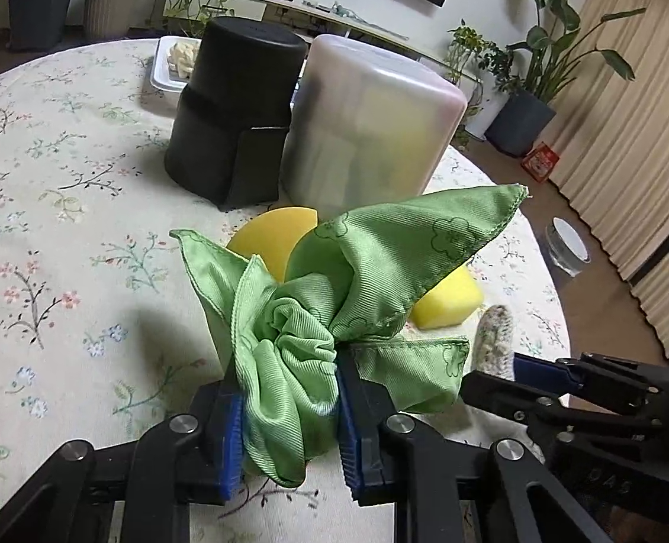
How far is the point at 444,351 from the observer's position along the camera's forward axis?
134mm

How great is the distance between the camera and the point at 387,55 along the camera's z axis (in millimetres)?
223

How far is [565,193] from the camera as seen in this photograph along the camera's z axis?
256.0cm

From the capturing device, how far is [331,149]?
22.6 cm

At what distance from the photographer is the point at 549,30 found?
203.8cm

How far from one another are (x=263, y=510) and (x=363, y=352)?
0.263 feet

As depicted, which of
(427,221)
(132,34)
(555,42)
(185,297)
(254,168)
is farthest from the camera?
(555,42)

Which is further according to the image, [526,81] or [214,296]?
[526,81]

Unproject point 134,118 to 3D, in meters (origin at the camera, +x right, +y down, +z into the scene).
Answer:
(-0.171, -0.134, 0.263)

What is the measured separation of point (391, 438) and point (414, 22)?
2.603 metres

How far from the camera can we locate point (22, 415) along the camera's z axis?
10.1 cm

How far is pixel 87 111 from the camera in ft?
0.806

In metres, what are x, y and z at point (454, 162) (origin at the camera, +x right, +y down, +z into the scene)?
(0.171, -0.151, 0.480)

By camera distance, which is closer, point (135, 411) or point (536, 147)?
point (135, 411)

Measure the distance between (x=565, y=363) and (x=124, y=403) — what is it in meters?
0.228

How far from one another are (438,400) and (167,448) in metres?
0.102

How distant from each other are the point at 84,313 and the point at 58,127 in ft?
0.619

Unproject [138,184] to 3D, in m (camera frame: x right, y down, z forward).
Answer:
(-0.131, -0.059, 0.216)

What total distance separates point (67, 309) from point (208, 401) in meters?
0.111

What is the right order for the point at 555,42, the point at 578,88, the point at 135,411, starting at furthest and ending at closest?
the point at 578,88 > the point at 555,42 > the point at 135,411

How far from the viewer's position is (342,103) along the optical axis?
0.671ft

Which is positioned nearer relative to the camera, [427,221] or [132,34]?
[427,221]

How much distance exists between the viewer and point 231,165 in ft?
0.712
